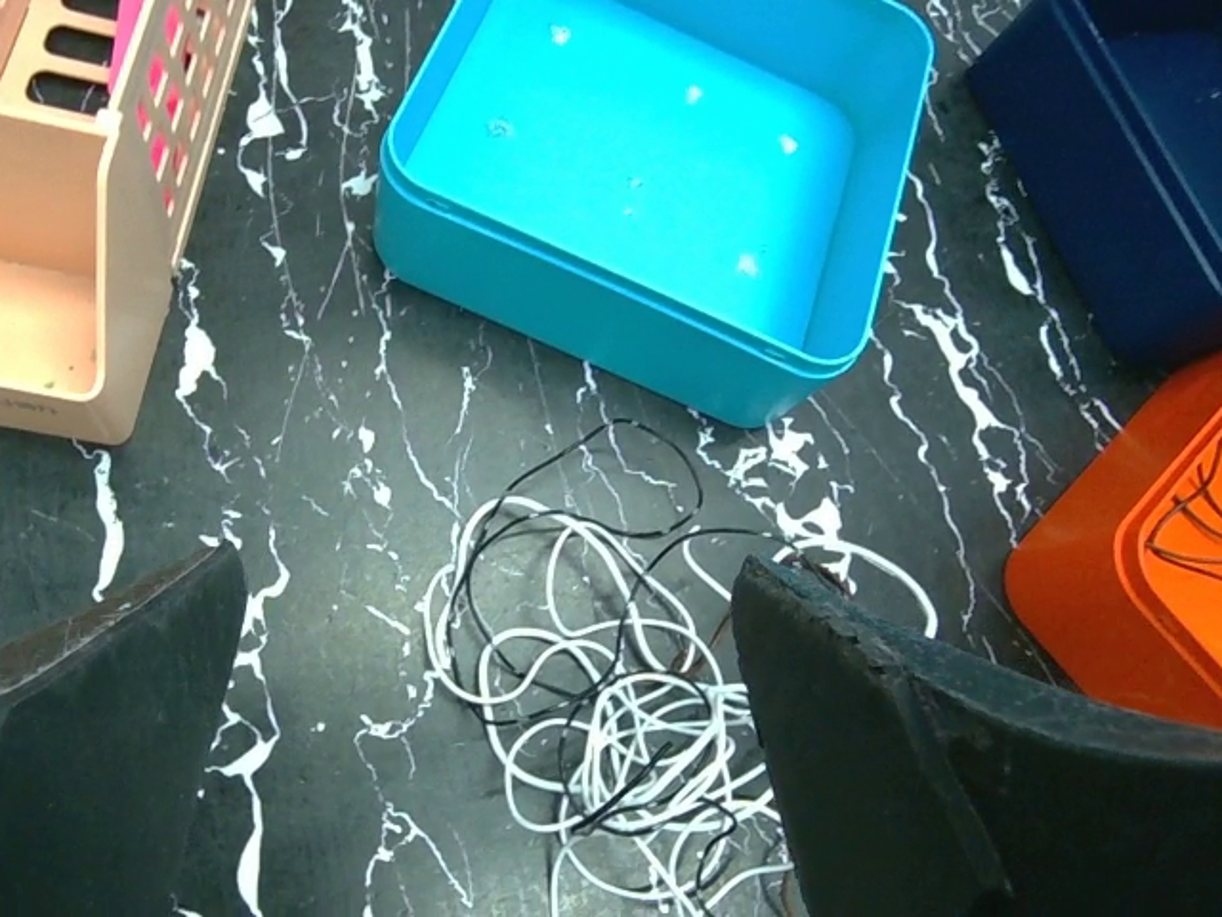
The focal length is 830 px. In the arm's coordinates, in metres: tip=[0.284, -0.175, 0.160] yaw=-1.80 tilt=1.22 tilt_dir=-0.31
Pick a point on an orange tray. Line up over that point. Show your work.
Orange tray: pixel (1159, 629)
Where the gripper would land: (404, 653)
Error right in the picture ~ 0.254 m
Error up in the picture ~ 0.007 m
Picture right, in the arm's axes = (cos(yaw), sin(yaw)) = (cos(-1.80), sin(-1.80)) = (-0.227, -0.974)
Picture up, in the arm's axes = (-sin(yaw), cos(yaw)) = (0.974, -0.227)
Move = error right * picture right + error up * picture up = 0.254 * (-0.227, -0.974) + 0.007 * (0.974, -0.227) = (-0.051, -0.249) m
Goal = tip + move = (0.284, -0.175) + (-0.051, -0.249) = (0.233, -0.424) m
Length of the move = sqrt((-0.051)**2 + (-0.249)**2) = 0.254 m
Lined up to begin with (within 0.02 m)? 0.254 >= 0.02, so no
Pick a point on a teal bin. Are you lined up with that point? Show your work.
Teal bin: pixel (648, 151)
Where the gripper would land: (404, 653)
Error right in the picture ~ 0.100 m
Error up in the picture ~ 0.219 m
Picture right, in the arm's axes = (cos(yaw), sin(yaw)) = (cos(-1.80), sin(-1.80)) = (-0.227, -0.974)
Picture up, in the arm's axes = (-sin(yaw), cos(yaw)) = (0.974, -0.227)
Move = error right * picture right + error up * picture up = 0.100 * (-0.227, -0.974) + 0.219 * (0.974, -0.227) = (0.191, -0.147) m
Goal = tip + move = (0.284, -0.175) + (0.191, -0.147) = (0.475, -0.322) m
Length of the move = sqrt(0.191**2 + (-0.147)**2) = 0.241 m
Lined up (within 0.02 m)? 0.241 >= 0.02, so no
